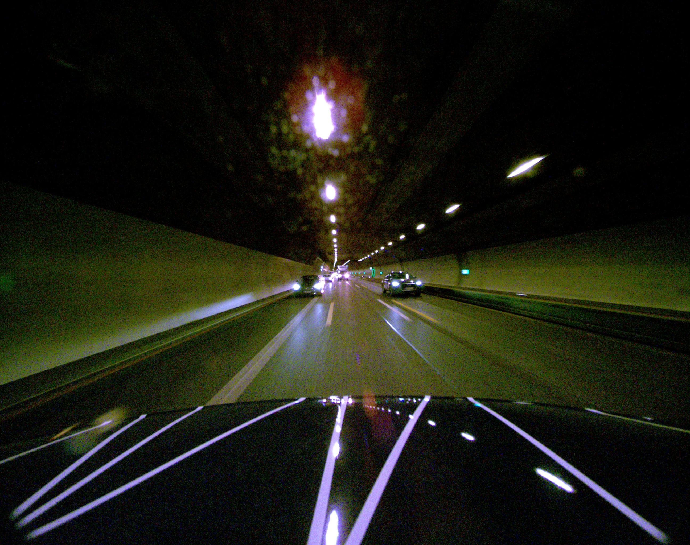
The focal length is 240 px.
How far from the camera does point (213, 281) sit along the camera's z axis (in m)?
9.75

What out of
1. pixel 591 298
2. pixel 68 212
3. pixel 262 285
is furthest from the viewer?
pixel 262 285

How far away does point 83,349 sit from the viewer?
458 centimetres

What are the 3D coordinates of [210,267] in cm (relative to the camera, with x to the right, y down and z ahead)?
(-540, -32, 963)

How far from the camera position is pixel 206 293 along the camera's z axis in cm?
917

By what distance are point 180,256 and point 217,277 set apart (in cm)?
243

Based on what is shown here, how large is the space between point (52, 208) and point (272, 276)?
14.2 metres

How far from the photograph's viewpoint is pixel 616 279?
368 inches

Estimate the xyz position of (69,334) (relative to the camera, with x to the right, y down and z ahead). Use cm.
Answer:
(-507, 109, 444)

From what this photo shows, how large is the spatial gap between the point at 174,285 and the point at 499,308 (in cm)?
1098

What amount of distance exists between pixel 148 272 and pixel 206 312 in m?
2.68

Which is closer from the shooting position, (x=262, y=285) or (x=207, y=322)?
(x=207, y=322)

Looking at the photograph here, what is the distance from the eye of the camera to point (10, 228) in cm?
373

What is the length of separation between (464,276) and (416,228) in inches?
242

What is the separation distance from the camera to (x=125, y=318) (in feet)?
18.4

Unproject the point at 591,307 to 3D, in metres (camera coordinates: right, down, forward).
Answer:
(9.31, 1.23, 9.19)

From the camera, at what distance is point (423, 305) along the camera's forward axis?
11708 mm

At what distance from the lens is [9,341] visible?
3654 mm

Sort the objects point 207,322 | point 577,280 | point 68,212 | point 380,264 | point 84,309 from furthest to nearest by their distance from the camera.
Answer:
point 380,264, point 577,280, point 207,322, point 84,309, point 68,212

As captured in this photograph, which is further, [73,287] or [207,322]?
[207,322]

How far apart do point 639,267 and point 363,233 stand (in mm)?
16719

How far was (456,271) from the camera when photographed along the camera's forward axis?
22193mm

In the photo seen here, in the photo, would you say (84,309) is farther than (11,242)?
Yes
